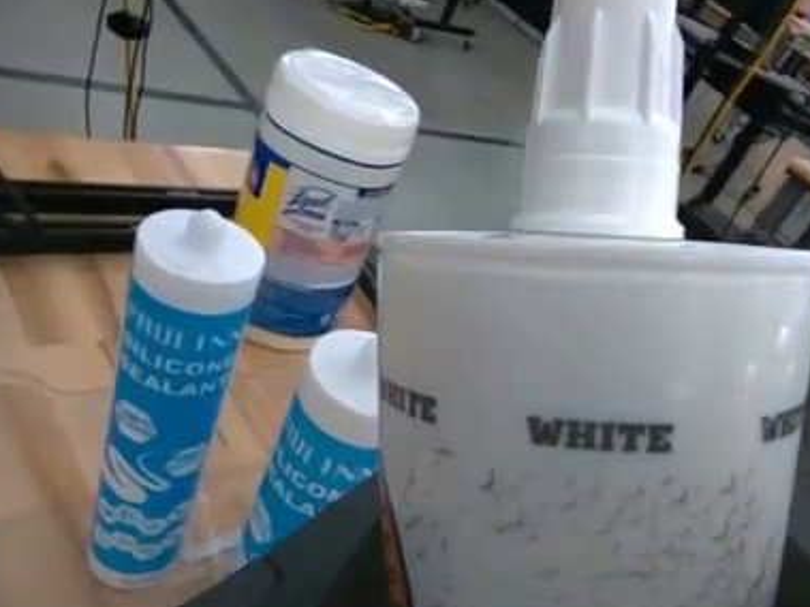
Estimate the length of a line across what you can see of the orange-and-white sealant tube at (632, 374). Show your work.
Actual size ≈ 4.4 cm
Opposite edges: (381, 374), (808, 374)
Apparent size = 808 - 381 = 427 px
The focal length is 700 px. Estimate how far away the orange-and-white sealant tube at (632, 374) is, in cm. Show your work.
Depth = focal length · actual size / apparent size = 700 · 4.4 / 427 = 7.2 cm
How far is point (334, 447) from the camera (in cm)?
25.2
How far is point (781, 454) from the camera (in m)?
0.069
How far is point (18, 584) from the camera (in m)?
0.358
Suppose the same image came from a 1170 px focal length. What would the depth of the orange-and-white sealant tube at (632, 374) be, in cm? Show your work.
Depth = focal length · actual size / apparent size = 1170 · 4.4 / 427 = 12.1 cm
